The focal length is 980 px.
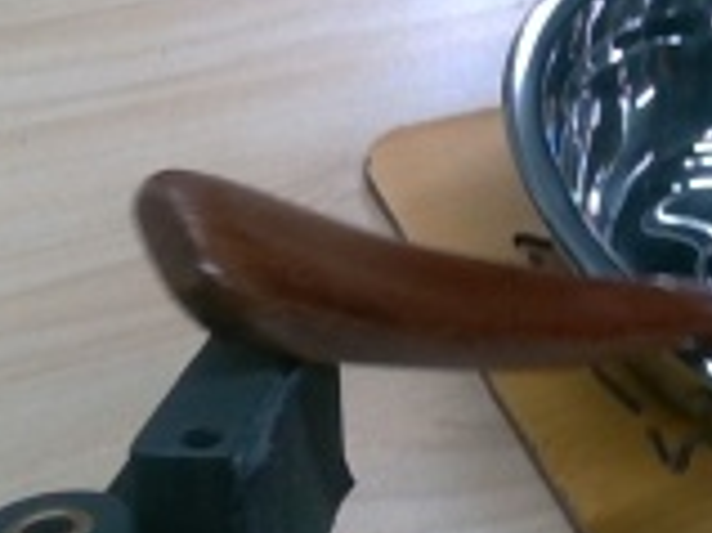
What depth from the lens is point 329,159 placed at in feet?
0.744

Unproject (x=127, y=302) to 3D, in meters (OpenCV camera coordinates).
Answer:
(-0.044, 0.007, 0.197)

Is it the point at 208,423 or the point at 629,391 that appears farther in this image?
the point at 629,391

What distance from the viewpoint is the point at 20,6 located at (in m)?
0.251

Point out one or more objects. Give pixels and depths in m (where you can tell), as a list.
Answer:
- dark red spoon (427, 297)
- steel bowl (544, 47): 0.181 m

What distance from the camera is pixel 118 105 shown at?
23.2 cm

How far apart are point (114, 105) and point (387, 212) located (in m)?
0.068

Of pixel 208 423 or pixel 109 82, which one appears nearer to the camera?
pixel 208 423

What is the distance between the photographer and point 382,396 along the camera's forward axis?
18.7 cm

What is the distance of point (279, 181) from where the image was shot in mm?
221

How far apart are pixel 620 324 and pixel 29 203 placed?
0.147 meters

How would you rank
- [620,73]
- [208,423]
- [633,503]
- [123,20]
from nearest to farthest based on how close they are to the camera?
[208,423]
[633,503]
[620,73]
[123,20]

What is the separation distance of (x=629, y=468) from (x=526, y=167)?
0.201 ft

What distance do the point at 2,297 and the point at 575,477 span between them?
11.4 centimetres

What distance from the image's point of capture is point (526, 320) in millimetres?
92

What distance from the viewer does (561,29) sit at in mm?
186

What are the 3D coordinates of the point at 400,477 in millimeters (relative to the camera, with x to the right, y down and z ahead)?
(9, 38, 176)

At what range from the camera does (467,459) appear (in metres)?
0.179
